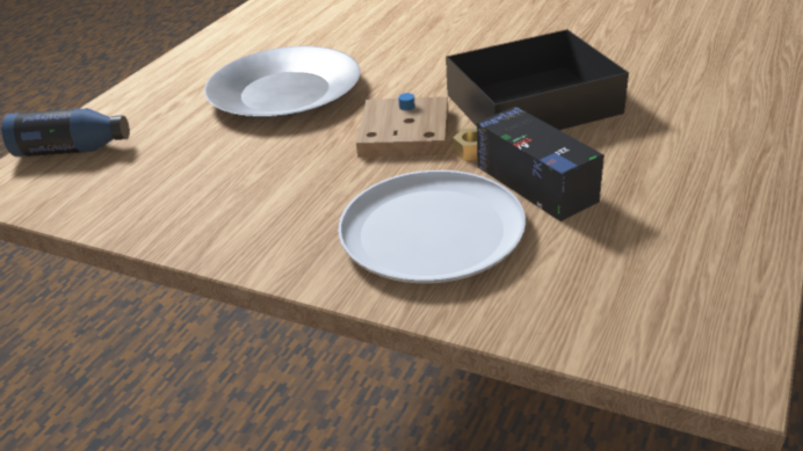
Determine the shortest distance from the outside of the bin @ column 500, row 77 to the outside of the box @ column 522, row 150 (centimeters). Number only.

2

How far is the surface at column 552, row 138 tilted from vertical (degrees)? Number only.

90

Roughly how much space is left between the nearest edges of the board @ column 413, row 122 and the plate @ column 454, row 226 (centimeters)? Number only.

6

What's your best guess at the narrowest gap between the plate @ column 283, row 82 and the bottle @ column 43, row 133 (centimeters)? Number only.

10

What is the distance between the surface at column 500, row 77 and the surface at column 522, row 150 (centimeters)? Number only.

28

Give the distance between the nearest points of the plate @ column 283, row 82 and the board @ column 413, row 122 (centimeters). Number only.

3

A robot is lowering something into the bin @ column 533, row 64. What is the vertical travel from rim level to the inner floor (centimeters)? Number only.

5

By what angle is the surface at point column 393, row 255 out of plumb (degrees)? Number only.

90

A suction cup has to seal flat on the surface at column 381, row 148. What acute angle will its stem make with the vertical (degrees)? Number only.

89

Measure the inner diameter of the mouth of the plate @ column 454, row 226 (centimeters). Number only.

18

